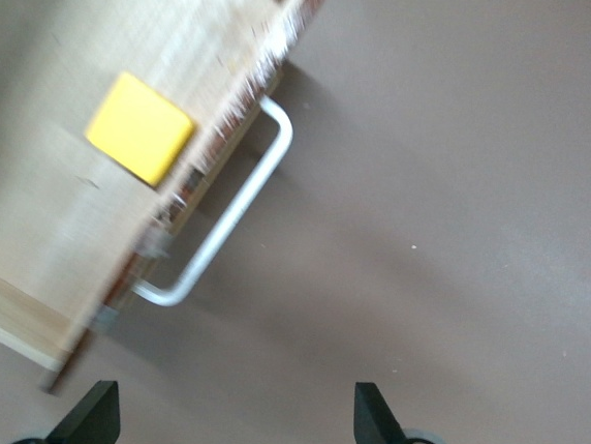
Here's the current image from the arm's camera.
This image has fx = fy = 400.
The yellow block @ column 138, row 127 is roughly 6 centimetres across.
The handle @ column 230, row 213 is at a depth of 29 centimetres.
